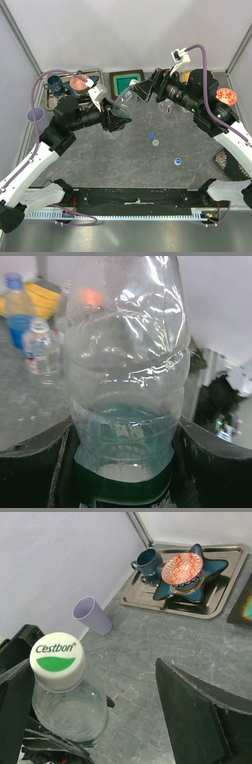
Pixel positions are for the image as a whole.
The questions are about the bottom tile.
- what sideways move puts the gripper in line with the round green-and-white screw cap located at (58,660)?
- 2.1 cm left
